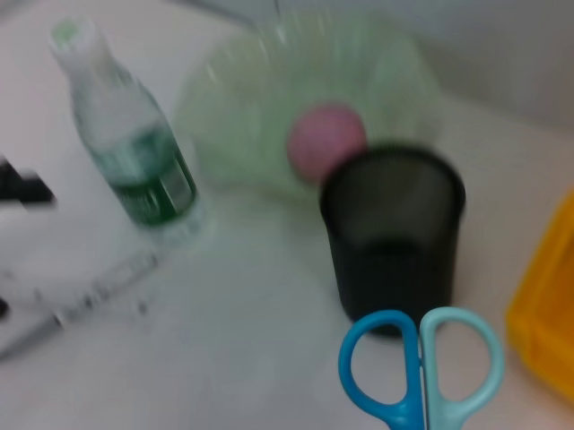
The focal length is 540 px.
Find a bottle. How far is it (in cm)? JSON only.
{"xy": [135, 134], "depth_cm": 36.5}
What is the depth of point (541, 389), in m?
0.34
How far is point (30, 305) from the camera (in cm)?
44.0
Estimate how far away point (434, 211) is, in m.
0.32
